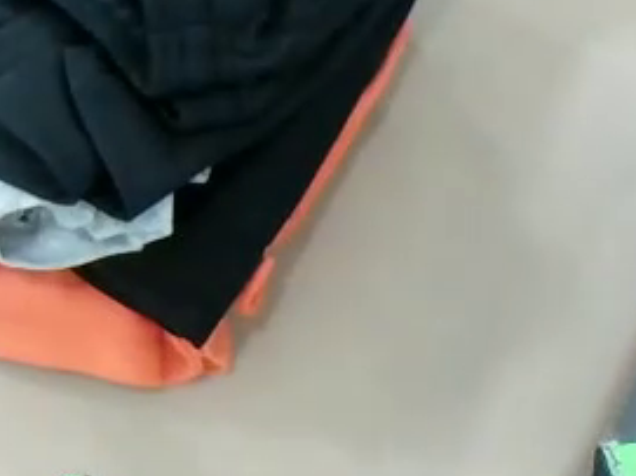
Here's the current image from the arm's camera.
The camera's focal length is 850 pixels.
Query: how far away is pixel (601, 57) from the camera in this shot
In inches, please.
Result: The depth is 19.1in.
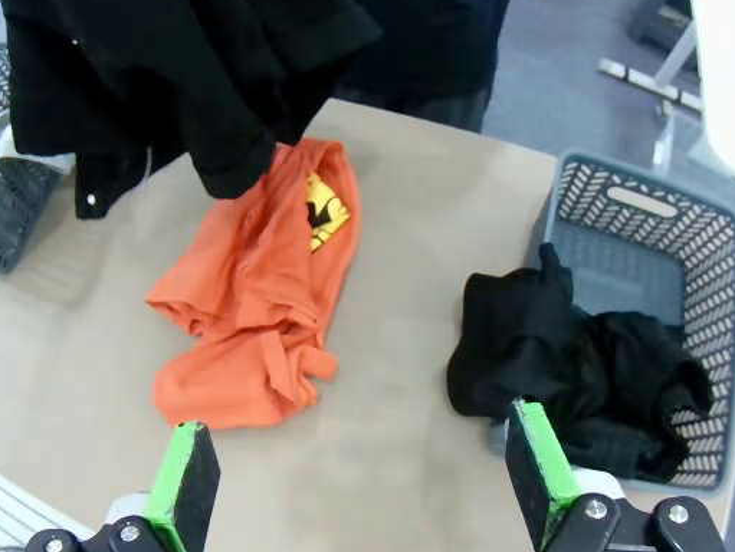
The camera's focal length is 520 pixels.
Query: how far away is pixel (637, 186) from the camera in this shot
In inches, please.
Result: The depth is 19.3in.
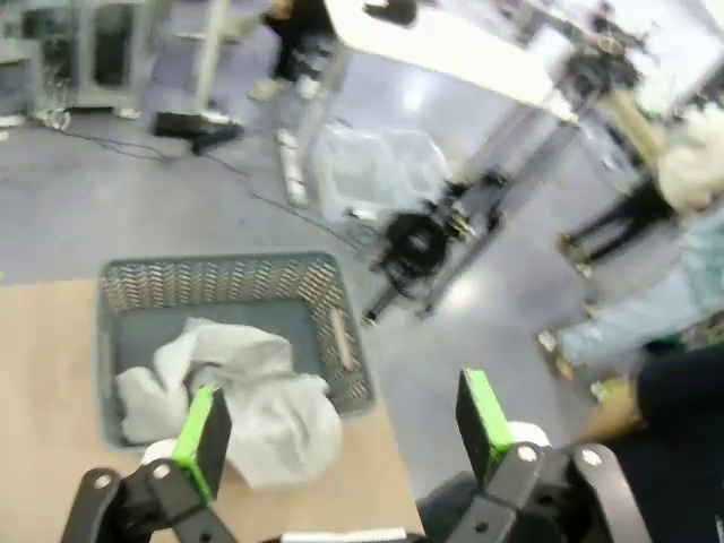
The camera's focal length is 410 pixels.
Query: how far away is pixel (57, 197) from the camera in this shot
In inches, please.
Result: The depth is 55.5in.
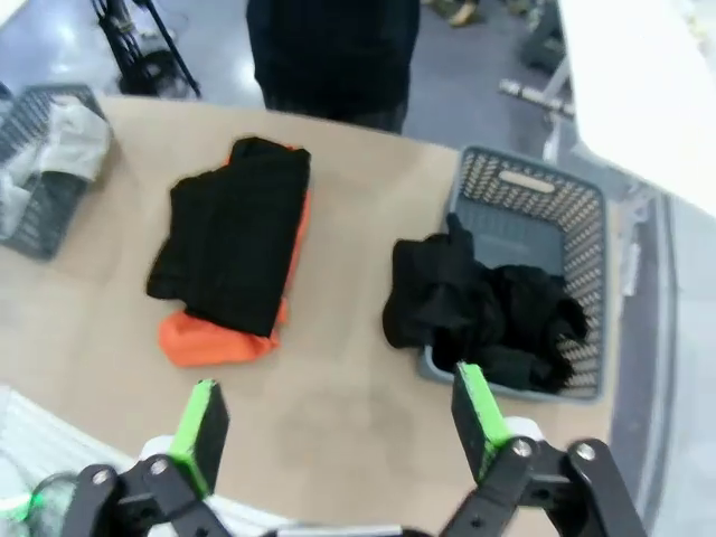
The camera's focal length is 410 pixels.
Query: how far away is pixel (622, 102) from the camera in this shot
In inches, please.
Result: The depth is 29.3in.
